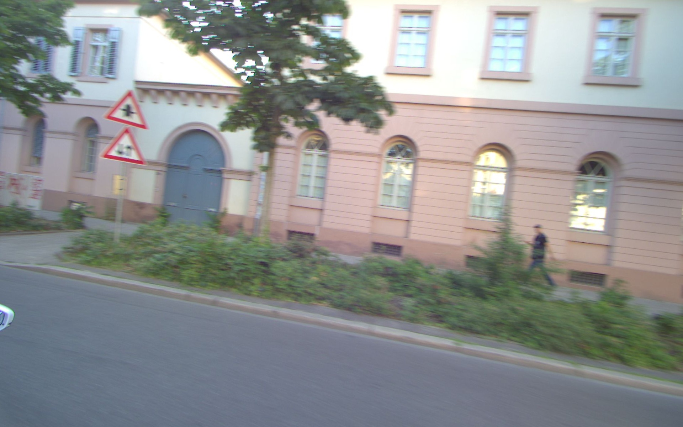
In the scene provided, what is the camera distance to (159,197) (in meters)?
14.2

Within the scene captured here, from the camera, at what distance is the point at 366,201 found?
12122mm

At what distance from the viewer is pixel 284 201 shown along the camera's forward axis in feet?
41.7

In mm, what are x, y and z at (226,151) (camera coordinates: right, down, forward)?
(-4519, -2686, 13653)

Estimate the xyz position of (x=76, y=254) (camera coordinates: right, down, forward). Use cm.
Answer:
(-570, 66, 751)

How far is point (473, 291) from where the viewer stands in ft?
24.5

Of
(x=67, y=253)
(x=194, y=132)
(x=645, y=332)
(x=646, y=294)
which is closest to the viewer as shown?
(x=645, y=332)

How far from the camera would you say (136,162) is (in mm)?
7430

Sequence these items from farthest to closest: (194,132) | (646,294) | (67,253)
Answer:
(194,132) → (646,294) → (67,253)

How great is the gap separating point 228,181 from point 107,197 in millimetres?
5054

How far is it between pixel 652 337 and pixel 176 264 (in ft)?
26.1

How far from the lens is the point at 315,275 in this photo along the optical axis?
270 inches

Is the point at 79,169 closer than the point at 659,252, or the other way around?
the point at 659,252

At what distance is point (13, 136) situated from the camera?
49.5 ft

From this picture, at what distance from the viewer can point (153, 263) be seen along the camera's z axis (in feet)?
20.9

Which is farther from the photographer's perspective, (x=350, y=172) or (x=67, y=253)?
(x=350, y=172)

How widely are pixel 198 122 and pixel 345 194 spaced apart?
262 inches

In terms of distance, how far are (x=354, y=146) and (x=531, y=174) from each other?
228 inches

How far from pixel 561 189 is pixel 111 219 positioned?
16.3 meters

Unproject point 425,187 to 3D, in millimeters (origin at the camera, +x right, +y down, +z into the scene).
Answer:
(2765, -1136, 11738)

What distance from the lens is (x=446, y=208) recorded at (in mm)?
11605

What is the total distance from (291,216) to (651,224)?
1134 cm

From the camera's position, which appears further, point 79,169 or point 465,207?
point 79,169
